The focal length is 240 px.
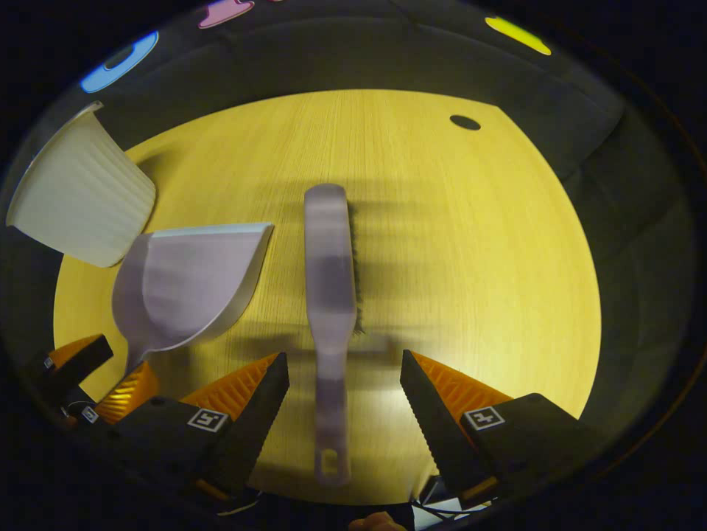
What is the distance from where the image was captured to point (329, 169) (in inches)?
10.14

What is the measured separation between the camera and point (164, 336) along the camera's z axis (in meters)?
0.186

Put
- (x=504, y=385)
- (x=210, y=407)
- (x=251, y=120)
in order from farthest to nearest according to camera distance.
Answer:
(x=251, y=120), (x=504, y=385), (x=210, y=407)

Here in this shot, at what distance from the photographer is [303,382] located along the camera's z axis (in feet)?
0.571

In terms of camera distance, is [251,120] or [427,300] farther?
[251,120]

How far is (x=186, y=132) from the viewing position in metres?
0.358

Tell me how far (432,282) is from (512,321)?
0.306 feet

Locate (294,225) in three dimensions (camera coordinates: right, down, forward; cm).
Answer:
(-6.0, -4.7, 23.1)

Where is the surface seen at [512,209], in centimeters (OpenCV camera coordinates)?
(18.9, -7.6, 22.6)

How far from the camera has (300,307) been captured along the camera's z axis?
7.88 inches

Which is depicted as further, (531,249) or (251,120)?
(251,120)

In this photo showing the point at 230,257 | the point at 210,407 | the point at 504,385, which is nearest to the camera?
the point at 210,407

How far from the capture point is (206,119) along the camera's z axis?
371mm

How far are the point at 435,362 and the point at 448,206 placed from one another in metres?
0.179

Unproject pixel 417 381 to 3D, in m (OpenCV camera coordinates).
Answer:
(0.036, 0.071, 0.111)

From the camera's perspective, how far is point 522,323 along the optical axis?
0.590 feet

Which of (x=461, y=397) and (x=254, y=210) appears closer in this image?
(x=461, y=397)

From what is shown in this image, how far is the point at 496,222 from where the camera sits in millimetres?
220

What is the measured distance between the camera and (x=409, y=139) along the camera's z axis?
10.75 inches

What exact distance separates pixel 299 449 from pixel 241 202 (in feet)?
1.005

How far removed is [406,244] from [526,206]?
0.179 meters

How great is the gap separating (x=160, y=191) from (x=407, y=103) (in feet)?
1.515

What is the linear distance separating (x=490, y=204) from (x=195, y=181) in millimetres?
401
